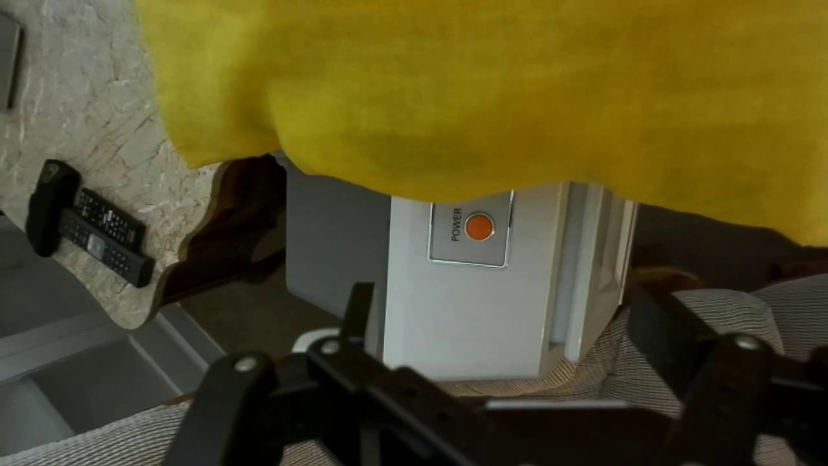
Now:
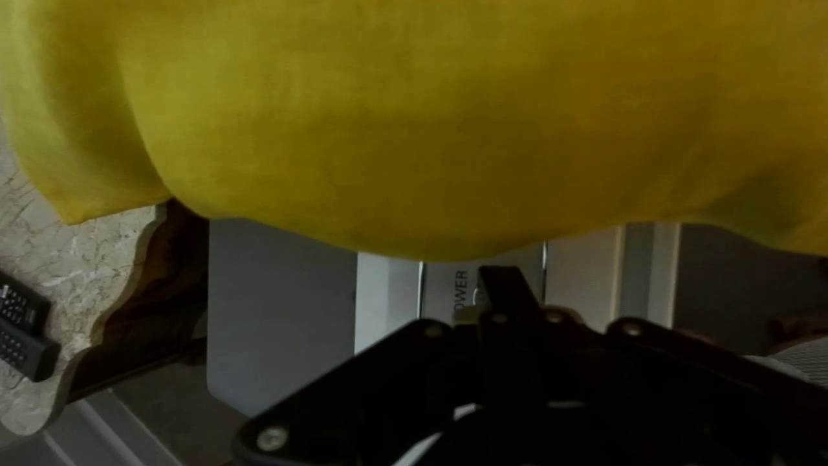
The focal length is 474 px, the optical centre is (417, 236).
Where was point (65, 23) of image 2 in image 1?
[242, 74]
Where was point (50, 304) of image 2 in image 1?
[145, 227]
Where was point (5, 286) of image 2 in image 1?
[110, 211]
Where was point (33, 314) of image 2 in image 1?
[133, 235]
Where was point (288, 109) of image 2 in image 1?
[360, 130]
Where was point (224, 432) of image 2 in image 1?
[276, 343]
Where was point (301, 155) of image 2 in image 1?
[365, 150]
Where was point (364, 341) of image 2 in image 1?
[395, 251]
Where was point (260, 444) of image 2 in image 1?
on the gripper
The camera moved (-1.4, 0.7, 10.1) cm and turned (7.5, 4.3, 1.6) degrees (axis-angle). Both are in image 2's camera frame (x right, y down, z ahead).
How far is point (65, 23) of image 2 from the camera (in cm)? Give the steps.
Match in image 1: (242, 74)
Lens distortion: small
With the camera's turn undone = (242, 74) rotated by (-7.5, -4.3, -1.6) degrees = (204, 142)
Disparity in x = 204 - 65 = 139 px
Pixels from centre = 204 - 417 = -213 px
Depth = (focal length × move right - pixels from centre × move ahead) / disparity = (474 × (-1.4) - (-213) × 10.1) / 139 = (-663.6 - (-2151.3)) / 139 = 1487.7 / 139 = 10.7 cm
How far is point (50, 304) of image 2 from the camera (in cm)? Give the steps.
Match in image 1: (145, 227)
Lens distortion: small
With the camera's turn undone = (145, 227) rotated by (-7.5, -4.3, -1.6) degrees = (94, 299)
Disparity in x = 94 - 50 = 44 px
Pixels from centre = 94 - 417 = -323 px
Depth = (focal length × move right - pixels from centre × move ahead) / disparity = (474 × (-1.4) - (-323) × 10.1) / 44 = (-663.6 - (-3262.3)) / 44 = 2598.7 / 44 = 59.1 cm
